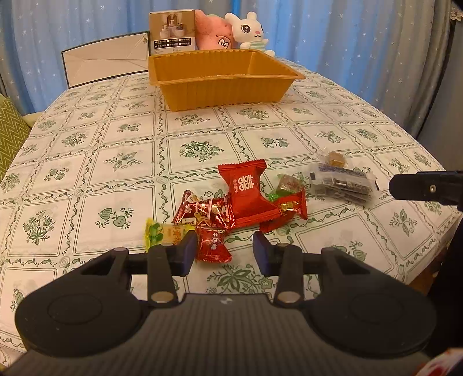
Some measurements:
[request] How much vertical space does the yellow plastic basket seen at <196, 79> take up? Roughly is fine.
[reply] About 6 cm
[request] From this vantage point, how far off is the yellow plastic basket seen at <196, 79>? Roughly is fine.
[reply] About 29 cm
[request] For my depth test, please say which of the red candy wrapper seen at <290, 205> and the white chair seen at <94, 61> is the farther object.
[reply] The white chair
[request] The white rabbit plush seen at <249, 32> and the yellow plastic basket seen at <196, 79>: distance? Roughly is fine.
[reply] About 40 cm
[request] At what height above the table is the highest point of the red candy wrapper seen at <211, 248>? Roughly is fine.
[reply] About 2 cm
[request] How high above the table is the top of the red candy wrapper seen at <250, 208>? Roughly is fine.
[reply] About 3 cm
